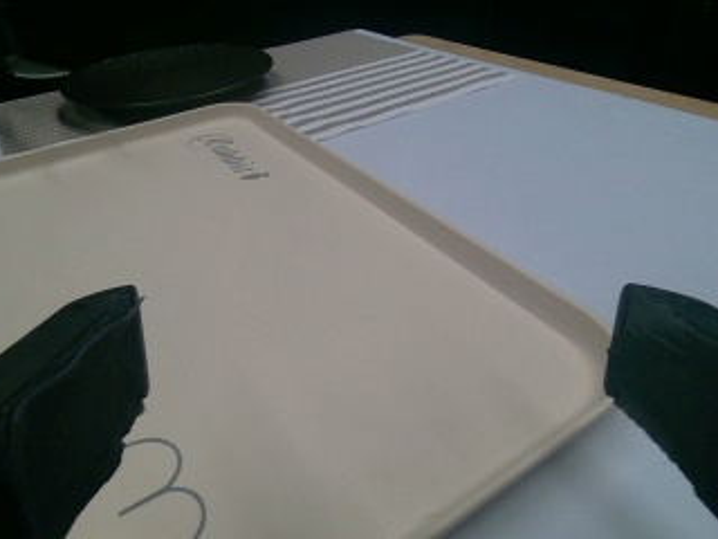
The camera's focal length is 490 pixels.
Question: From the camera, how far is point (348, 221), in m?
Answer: Approximately 0.284m

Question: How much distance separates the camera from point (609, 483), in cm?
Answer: Approximately 16.2cm

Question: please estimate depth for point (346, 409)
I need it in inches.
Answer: Approximately 7.2in

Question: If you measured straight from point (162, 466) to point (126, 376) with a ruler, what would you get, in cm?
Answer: Approximately 10.7cm

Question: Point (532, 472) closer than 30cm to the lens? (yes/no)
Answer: Yes

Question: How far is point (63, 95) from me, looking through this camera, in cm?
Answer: Approximately 45.5cm

